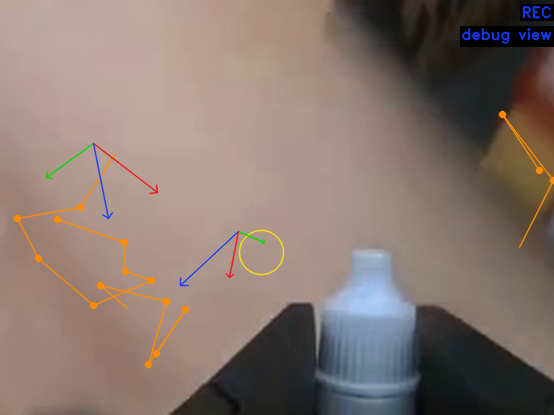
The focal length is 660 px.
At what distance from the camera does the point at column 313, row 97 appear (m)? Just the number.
0.19
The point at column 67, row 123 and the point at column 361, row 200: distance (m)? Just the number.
0.09
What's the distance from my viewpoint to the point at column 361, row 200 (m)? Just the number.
0.18
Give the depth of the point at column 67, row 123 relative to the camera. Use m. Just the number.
0.20
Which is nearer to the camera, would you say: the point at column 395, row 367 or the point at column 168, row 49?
point at column 395, row 367
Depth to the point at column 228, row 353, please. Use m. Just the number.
0.18
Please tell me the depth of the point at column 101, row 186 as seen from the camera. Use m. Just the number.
0.20
